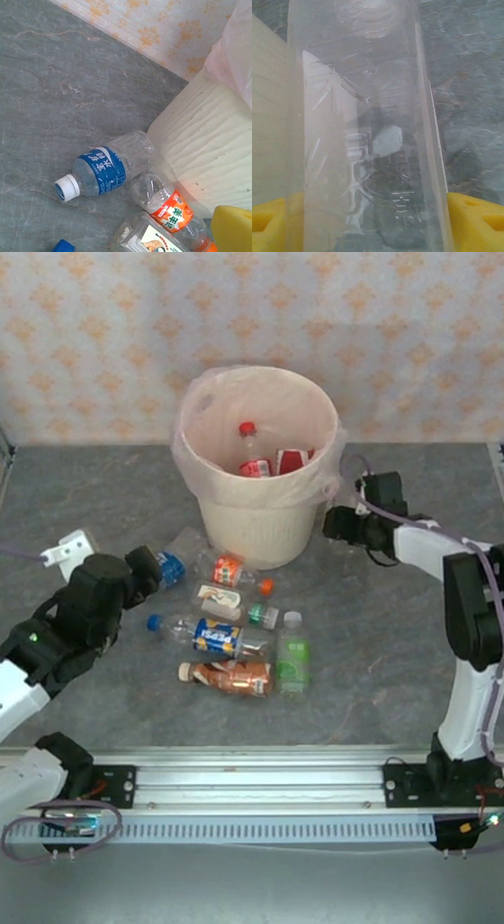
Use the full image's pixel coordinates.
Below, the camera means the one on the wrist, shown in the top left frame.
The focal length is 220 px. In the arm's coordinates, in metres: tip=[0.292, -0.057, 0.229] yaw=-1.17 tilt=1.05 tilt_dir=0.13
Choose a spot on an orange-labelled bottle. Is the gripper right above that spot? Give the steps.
Orange-labelled bottle: at (170, 211)
Spot straight below the gripper: (30, 248)
Error right in the image: about 0.175 m
Error up in the image: about 0.046 m
Image right, in the arm's axes = (cos(yaw), sin(yaw)) = (cos(-1.17), sin(-1.17)) = (0.390, -0.921)
Image up, in the arm's axes = (-sin(yaw), cos(yaw)) = (0.921, 0.390)
Move = error right * image right + error up * image up = 0.175 * (0.390, -0.921) + 0.046 * (0.921, 0.390) = (0.111, -0.143) m
Target = tip + move = (0.292, -0.057) + (0.111, -0.143) = (0.403, -0.200) m
Length of the move = sqrt(0.111^2 + (-0.143)^2) = 0.181 m
Lined up (within 0.02 m)? 0.181 >= 0.02, so no
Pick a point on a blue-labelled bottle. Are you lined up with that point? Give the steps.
Blue-labelled bottle: at (101, 170)
Spot straight below the gripper: (30, 248)
Error right in the image: about 0.068 m
Error up in the image: about 0.089 m
Image right, in the arm's axes = (cos(yaw), sin(yaw)) = (cos(-1.17), sin(-1.17)) = (0.390, -0.921)
Image up, in the arm's axes = (-sin(yaw), cos(yaw)) = (0.921, 0.390)
Move = error right * image right + error up * image up = 0.068 * (0.390, -0.921) + 0.089 * (0.921, 0.390) = (0.108, -0.028) m
Target = tip + move = (0.292, -0.057) + (0.108, -0.028) = (0.400, -0.085) m
Length of the move = sqrt(0.108^2 + (-0.028)^2) = 0.112 m
Lined up (within 0.02 m)? 0.112 >= 0.02, so no
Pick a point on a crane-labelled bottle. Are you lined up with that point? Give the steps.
Crane-labelled bottle: at (158, 249)
Spot straight below the gripper: (30, 248)
Error right in the image: about 0.144 m
Error up in the image: about 0.000 m
Image right, in the arm's axes = (cos(yaw), sin(yaw)) = (cos(-1.17), sin(-1.17)) = (0.390, -0.921)
Image up, in the arm's axes = (-sin(yaw), cos(yaw)) = (0.921, 0.390)
Move = error right * image right + error up * image up = 0.144 * (0.390, -0.921) + 0.000 * (0.921, 0.390) = (0.056, -0.133) m
Target = tip + move = (0.292, -0.057) + (0.056, -0.133) = (0.348, -0.190) m
Length of the move = sqrt(0.056^2 + (-0.133)^2) = 0.144 m
Lined up (within 0.02 m)? 0.144 >= 0.02, so no
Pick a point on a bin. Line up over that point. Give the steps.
Bin: at (214, 145)
Spot straight below the gripper: (30, 248)
Error right in the image: about 0.175 m
Error up in the image: about 0.104 m
Image right, in the arm's axes = (cos(yaw), sin(yaw)) = (cos(-1.17), sin(-1.17)) = (0.390, -0.921)
Image up, in the arm's axes = (-sin(yaw), cos(yaw)) = (0.921, 0.390)
Move = error right * image right + error up * image up = 0.175 * (0.390, -0.921) + 0.104 * (0.921, 0.390) = (0.164, -0.121) m
Target = tip + move = (0.292, -0.057) + (0.164, -0.121) = (0.456, -0.178) m
Length of the move = sqrt(0.164^2 + (-0.121)^2) = 0.204 m
Lined up before the move (within 0.02 m)? 0.204 >= 0.02, so no
